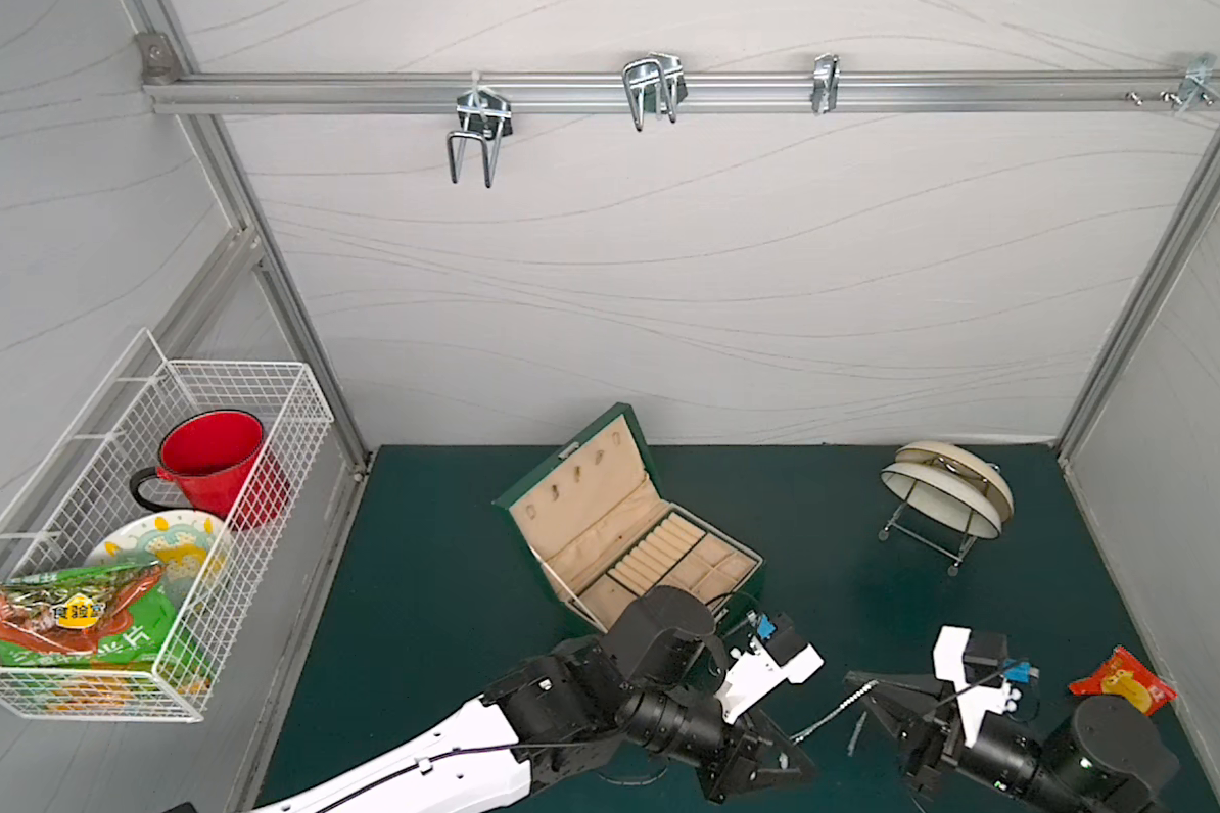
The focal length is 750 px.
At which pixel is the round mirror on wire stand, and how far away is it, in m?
(952, 498), 0.942 m
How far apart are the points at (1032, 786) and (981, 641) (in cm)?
12.7
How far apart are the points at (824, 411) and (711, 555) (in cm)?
34.6
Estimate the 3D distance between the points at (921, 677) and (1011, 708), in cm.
7.4
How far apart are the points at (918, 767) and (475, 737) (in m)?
0.352
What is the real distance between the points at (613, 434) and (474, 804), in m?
0.607
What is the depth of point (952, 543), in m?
1.087
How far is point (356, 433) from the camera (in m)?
1.219
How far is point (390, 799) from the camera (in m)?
0.458
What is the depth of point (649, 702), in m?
0.577
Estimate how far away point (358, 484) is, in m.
1.258
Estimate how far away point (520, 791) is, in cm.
50.1
